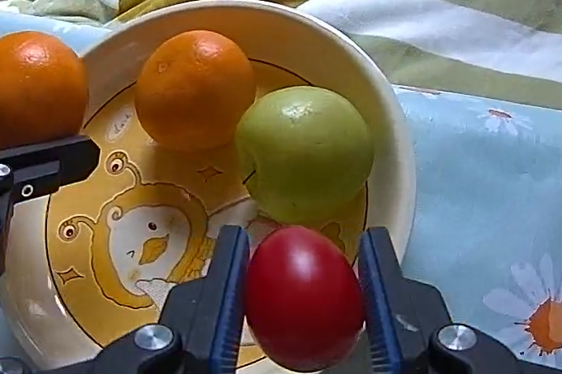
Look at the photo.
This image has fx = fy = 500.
1. Cropping away the upper part of the picture bit by bit, which of the green fruit at pixel 304,148 or the mandarin at pixel 196,86 is the last to remain?
the green fruit
2. If you traced a finger across the picture starting from its right side, would it hit the mandarin at pixel 196,86 after the red tomato at pixel 304,313?
yes
3. Of the statements the green fruit at pixel 304,148 is nearer or the red tomato at pixel 304,313 is nearer, regarding closeness to the lens, which one holds?
the red tomato is nearer
4. Tallying items from right to left across the image, does the green fruit at pixel 304,148 get tallied before the mandarin at pixel 196,86?
yes
